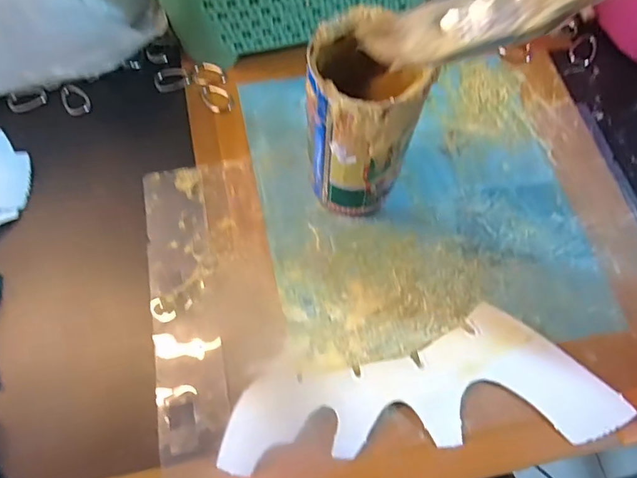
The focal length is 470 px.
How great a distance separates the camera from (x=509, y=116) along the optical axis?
38.0cm

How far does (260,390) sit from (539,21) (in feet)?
0.761

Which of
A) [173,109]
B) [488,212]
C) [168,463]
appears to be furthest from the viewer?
[173,109]

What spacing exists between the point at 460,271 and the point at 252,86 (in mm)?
219

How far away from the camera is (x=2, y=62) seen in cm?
31.8

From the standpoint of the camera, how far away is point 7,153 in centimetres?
34.7

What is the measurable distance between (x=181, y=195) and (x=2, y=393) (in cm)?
17.1

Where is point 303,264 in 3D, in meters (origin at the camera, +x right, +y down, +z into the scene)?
(-0.010, 0.018, 0.328)

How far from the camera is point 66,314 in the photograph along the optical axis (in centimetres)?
31.3

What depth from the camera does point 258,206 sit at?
346 mm

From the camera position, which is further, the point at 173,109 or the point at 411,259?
the point at 173,109

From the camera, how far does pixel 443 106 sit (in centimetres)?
38.3

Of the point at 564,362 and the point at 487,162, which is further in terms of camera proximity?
the point at 487,162

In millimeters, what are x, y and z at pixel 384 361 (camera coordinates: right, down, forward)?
(42, 77, 299)

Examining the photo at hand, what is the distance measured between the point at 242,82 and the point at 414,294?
0.220 metres

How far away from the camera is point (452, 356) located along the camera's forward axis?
298 mm

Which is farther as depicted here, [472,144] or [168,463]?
[472,144]

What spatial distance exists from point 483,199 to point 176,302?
0.754ft

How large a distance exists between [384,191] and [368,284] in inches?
2.49

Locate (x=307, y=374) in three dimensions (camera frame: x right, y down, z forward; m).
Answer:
(-0.007, 0.083, 0.292)

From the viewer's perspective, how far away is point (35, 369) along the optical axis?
11.82 inches

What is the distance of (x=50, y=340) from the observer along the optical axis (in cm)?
30.7

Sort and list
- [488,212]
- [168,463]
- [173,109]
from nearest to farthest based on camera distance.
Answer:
[168,463] → [488,212] → [173,109]
